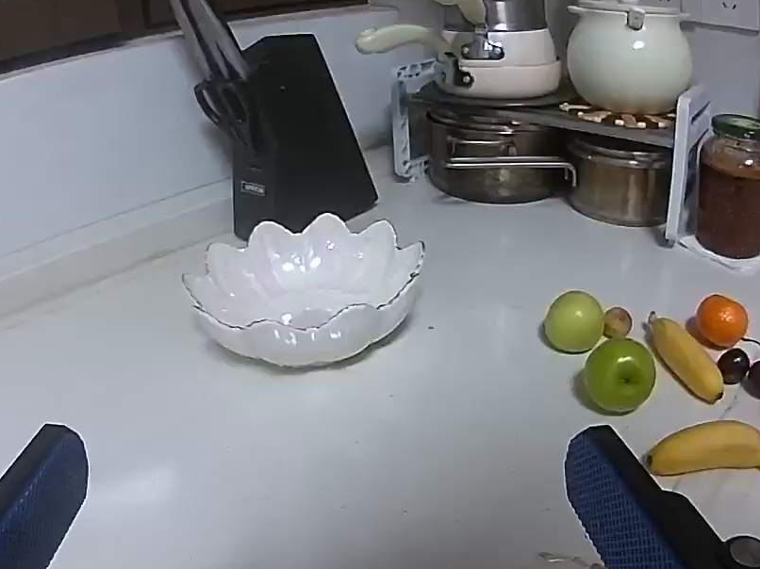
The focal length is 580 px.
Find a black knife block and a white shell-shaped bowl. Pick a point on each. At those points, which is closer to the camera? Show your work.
Black knife block: pixel (304, 171), depth ≈ 63.8 cm
White shell-shaped bowl: pixel (304, 299), depth ≈ 52.9 cm
Compare the depths: 52.9 < 63.8
Closer: white shell-shaped bowl
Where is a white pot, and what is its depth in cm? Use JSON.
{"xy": [628, 52], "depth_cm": 54.4}
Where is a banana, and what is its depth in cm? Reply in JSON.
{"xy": [718, 443], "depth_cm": 28.3}
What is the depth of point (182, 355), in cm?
48.1
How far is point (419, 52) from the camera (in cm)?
82.8
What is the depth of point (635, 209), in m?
0.61
